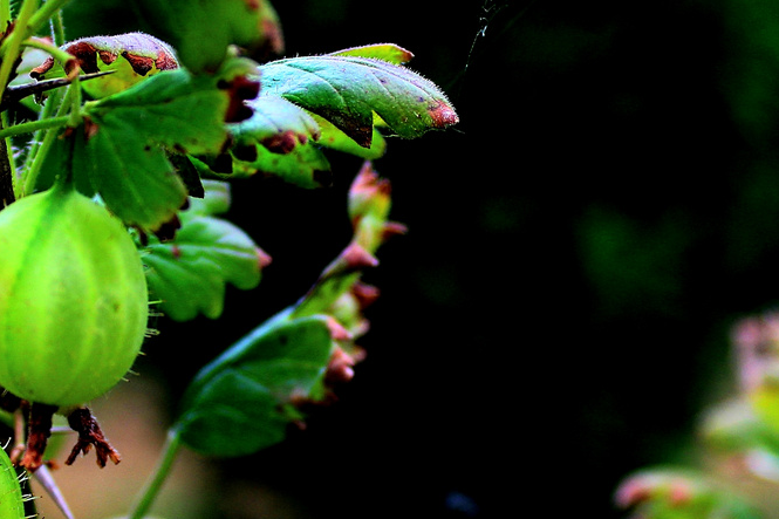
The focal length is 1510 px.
the ripening gooseberry at (56, 299) depth value: 124 mm
